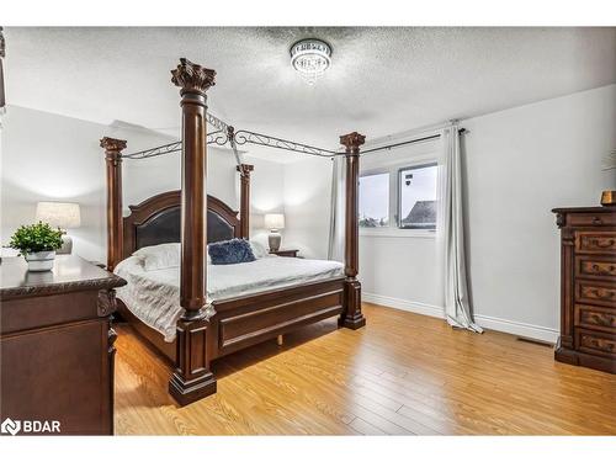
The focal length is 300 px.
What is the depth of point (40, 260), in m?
1.275
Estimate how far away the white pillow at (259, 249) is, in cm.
398.4
